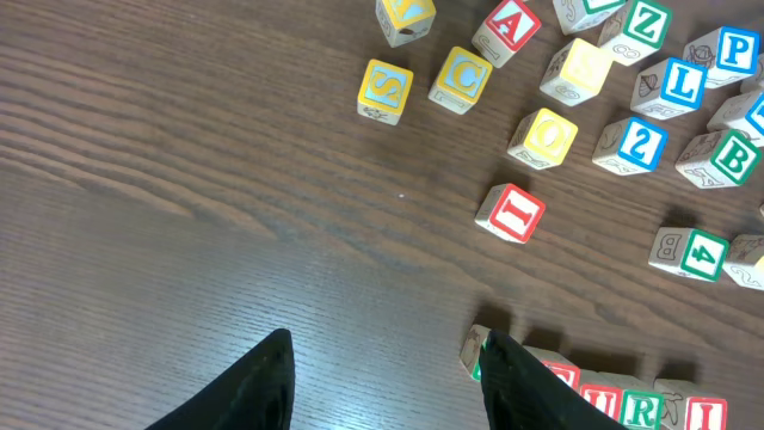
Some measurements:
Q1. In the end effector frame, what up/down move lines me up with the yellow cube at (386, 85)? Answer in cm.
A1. up: 3.8

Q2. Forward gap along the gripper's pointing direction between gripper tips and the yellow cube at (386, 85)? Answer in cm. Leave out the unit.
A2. 18.9

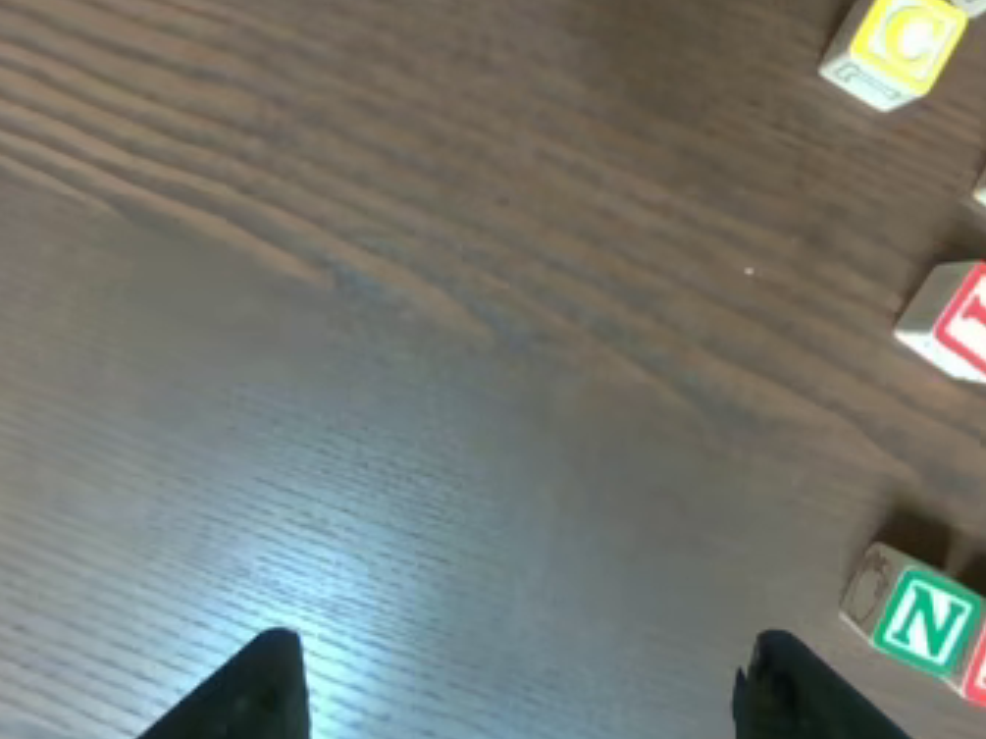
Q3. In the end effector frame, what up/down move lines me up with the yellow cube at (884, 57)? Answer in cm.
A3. up: 2.2

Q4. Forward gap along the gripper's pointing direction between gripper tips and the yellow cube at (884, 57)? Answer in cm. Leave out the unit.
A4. 24.3

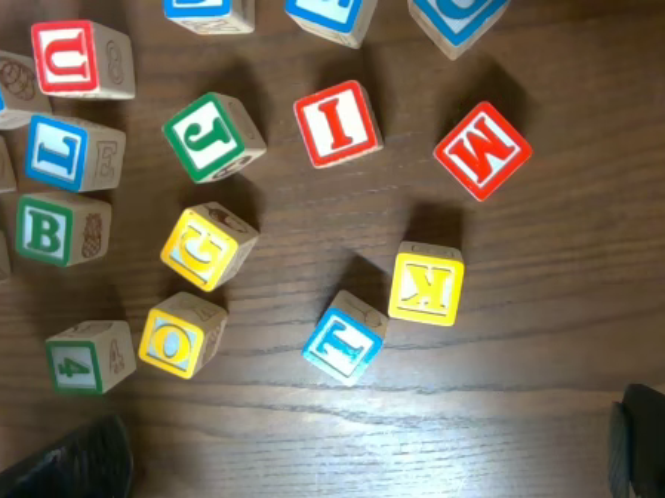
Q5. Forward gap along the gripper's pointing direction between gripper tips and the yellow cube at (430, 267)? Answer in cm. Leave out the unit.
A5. 12.0

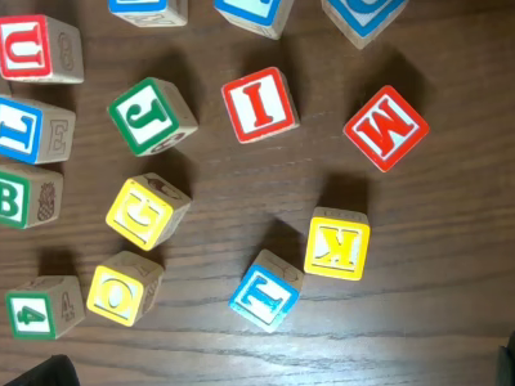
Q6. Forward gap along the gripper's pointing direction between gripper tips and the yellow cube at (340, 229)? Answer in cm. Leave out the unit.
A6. 12.0

